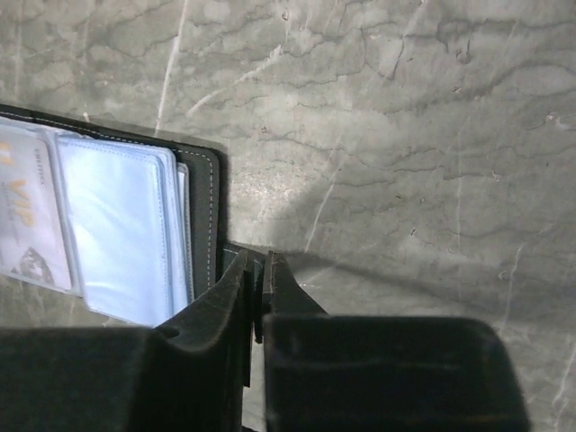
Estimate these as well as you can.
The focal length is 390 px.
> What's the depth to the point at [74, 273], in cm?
20 cm
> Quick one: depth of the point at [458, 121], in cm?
12 cm
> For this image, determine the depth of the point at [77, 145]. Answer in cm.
17 cm
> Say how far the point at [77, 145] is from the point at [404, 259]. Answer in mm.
144 mm
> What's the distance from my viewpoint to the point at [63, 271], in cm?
21 cm
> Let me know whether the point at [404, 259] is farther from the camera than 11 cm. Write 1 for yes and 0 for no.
1
